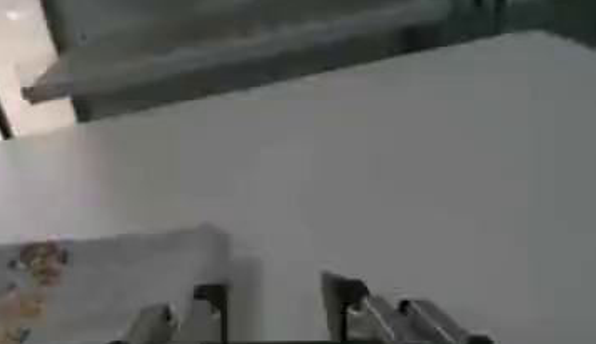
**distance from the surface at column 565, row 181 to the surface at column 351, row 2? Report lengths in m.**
0.995 m.

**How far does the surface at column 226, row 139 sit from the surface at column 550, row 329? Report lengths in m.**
0.320 m.

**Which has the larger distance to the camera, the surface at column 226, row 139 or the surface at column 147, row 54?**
The surface at column 147, row 54.

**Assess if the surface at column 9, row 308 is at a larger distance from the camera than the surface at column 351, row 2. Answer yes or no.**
No.

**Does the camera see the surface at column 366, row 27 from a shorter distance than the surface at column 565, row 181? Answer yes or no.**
No.

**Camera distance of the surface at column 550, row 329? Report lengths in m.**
0.233 m.

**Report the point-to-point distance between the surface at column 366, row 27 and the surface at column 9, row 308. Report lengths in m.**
0.967 m.

